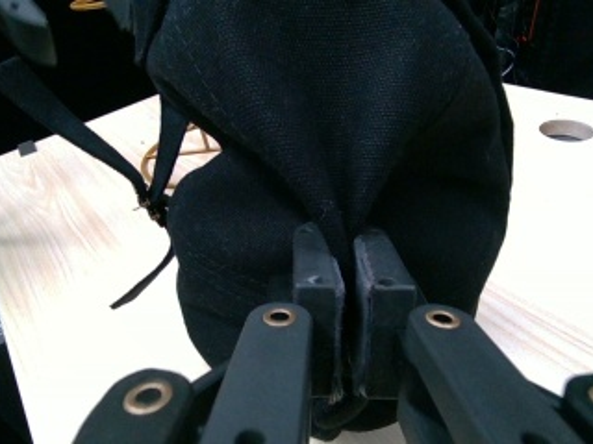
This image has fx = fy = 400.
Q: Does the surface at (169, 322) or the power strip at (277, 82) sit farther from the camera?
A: not in frame
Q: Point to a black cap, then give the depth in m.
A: (340, 139), 0.093 m
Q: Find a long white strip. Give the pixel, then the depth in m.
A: no long white strip visible
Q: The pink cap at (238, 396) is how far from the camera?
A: no pink cap in view
